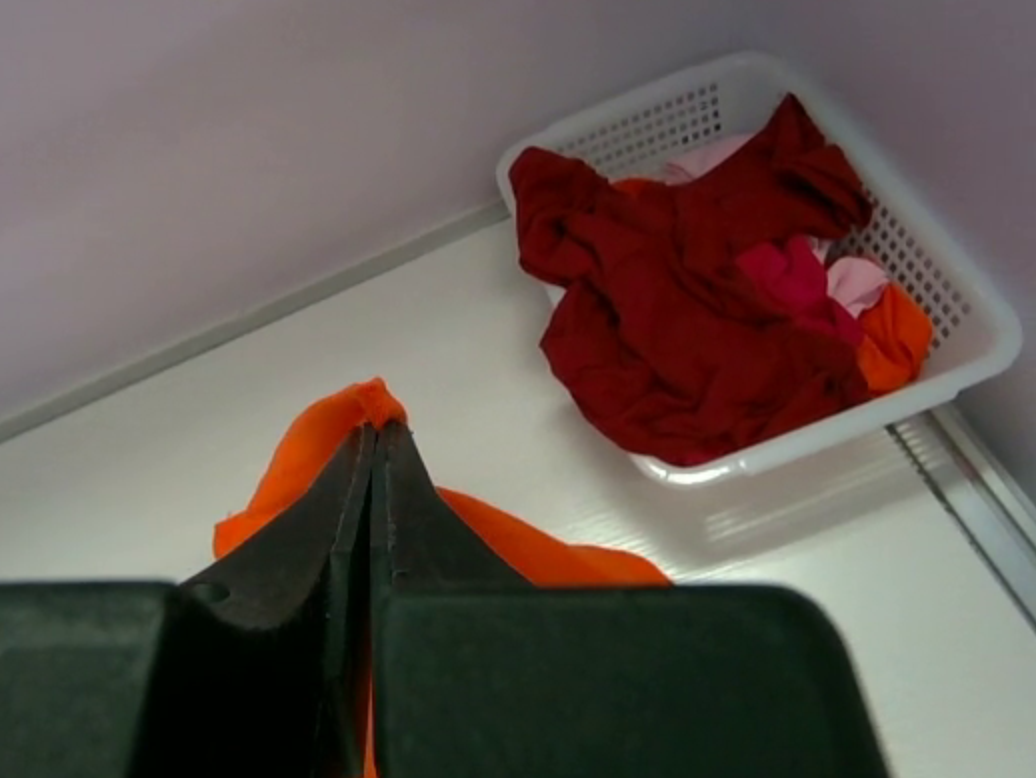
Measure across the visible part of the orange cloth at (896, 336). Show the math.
Actual size ≈ 6.1 cm
Edge pixels: (862, 371), (923, 310)
Size in pixels = √((923 - 862)² + (371 - 310)²) = 86 px
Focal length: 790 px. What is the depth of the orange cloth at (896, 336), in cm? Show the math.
Distance from the camera = focal length · actual size / size in pixels = 790 · 6.1 / 86 = 56.0 cm
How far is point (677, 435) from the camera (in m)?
0.527
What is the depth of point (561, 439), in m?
0.662
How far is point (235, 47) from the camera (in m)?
0.619
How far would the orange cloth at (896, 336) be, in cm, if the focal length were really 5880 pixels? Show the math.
Distance from the camera = focal length · actual size / size in pixels = 5880 · 6.1 / 86 = 417.1 cm
